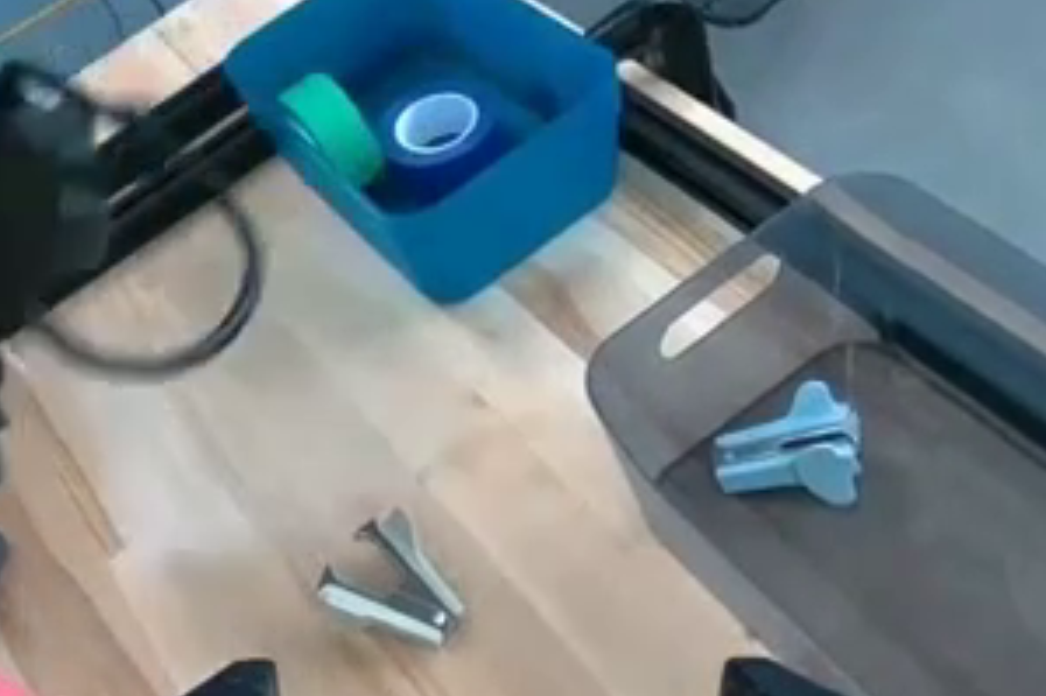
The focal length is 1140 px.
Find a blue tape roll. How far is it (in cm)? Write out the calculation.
Pixel: (439, 124)
Edges: (390, 160), (496, 114)
Apparent size = √((496 - 390)² + (160 - 114)²) = 116 px
Actual size ≈ 5.8 cm
Distance = focal length × actual size / apparent size = 1140 × 5.8 / 116 = 57.0 cm
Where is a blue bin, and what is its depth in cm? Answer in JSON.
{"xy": [407, 22], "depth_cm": 62.6}
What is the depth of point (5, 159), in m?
0.288
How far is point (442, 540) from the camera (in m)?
0.474
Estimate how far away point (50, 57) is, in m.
2.452
